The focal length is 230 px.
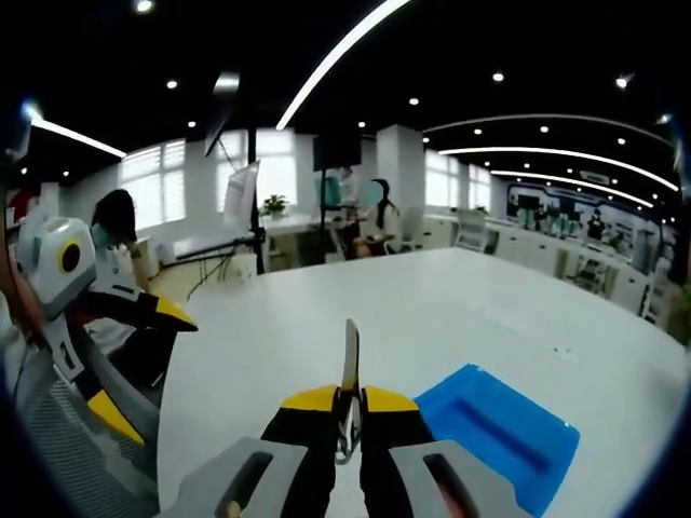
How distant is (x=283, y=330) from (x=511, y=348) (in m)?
0.404

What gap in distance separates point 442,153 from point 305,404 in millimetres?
6196

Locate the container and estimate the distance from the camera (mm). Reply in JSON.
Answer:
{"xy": [499, 435], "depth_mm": 161}

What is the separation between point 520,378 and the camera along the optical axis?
0.238 meters

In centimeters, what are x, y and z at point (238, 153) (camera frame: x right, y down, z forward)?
(-213.9, -239.1, 359.8)

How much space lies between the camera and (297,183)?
433.7 cm

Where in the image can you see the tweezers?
(351,362)

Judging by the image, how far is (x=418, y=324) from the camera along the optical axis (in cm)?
40.4

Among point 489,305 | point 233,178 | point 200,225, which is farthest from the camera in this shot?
point 200,225

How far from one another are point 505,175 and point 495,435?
6.804 meters

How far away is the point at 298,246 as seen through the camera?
9.158 ft

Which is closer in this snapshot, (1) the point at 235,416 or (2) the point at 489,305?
(1) the point at 235,416

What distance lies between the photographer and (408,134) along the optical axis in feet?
12.201

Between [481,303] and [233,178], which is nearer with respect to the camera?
[481,303]

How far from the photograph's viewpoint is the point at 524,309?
0.430 m

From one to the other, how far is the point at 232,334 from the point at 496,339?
474 millimetres

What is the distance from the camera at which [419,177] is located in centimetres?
415.6

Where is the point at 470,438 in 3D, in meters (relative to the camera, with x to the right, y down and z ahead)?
(0.127, 0.169, 0.169)

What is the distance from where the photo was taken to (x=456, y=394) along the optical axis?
21.7 centimetres
